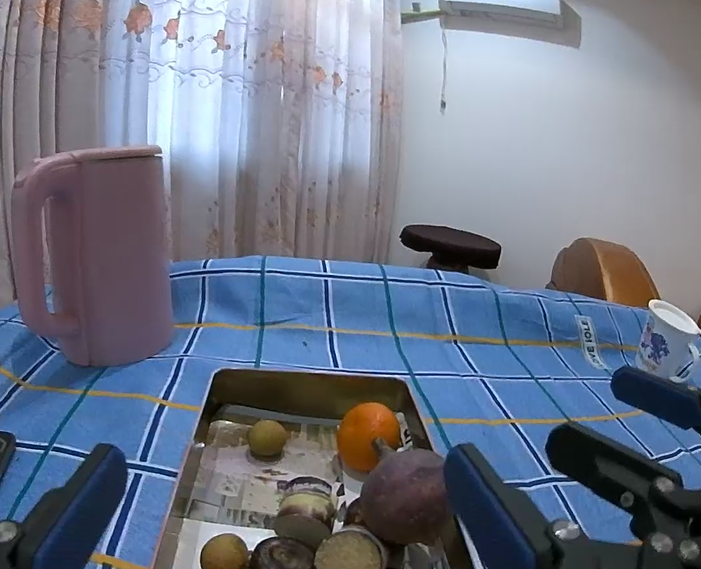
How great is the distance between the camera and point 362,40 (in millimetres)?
1936

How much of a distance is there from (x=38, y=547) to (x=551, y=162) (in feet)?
9.159

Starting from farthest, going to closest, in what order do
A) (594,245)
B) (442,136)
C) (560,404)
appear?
(442,136)
(594,245)
(560,404)

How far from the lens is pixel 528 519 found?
2.78 inches

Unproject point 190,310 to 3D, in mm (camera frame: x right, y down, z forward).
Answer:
(-196, 29, 456)

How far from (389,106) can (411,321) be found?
2233 mm

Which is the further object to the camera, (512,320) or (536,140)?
(536,140)

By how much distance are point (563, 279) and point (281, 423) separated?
6.640ft

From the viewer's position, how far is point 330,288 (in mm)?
490

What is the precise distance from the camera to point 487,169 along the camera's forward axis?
2.480m

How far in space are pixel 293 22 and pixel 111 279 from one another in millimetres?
1523

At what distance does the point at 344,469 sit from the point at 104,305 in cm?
26.2

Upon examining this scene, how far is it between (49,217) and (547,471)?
0.493m

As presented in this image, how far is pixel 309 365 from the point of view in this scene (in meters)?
0.389

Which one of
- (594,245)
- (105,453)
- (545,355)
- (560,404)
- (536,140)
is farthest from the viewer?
(536,140)

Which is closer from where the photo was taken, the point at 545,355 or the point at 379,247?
the point at 545,355

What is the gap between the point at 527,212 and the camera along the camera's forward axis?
2441 mm

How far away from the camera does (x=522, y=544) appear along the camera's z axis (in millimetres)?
64

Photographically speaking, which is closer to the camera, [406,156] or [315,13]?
[315,13]

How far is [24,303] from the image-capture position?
245mm

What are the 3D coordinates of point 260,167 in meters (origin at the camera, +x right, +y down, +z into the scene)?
(-0.325, -0.449, 1.427)

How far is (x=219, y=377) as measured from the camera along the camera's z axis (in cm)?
27.6

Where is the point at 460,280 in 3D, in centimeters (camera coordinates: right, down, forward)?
(15.2, -0.8, 53.3)
